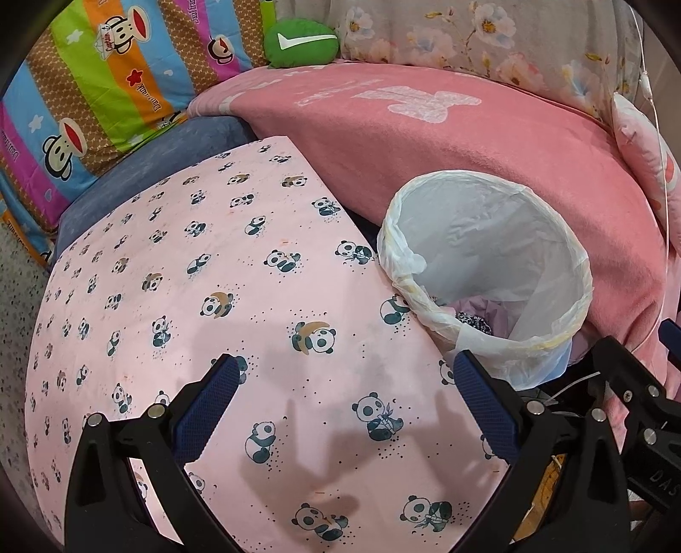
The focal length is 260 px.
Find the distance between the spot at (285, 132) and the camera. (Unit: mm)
537 mm.
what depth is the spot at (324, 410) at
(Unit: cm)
16.6 cm.
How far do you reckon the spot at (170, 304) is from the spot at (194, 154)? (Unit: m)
0.582 m.
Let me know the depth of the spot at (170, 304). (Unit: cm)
22.9 cm.
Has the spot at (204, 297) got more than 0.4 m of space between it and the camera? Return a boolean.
False
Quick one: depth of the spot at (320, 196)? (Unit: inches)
12.1 in.
